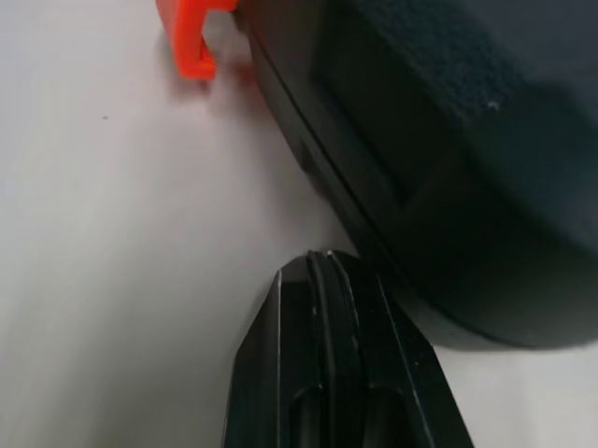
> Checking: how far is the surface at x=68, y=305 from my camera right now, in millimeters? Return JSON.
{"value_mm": 89}
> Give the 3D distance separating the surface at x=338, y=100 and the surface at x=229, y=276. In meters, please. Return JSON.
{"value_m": 0.052}
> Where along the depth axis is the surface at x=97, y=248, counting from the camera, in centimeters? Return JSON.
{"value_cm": 9.6}
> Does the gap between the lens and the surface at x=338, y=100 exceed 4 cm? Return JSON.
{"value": true}
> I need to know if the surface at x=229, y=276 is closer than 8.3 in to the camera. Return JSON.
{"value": true}
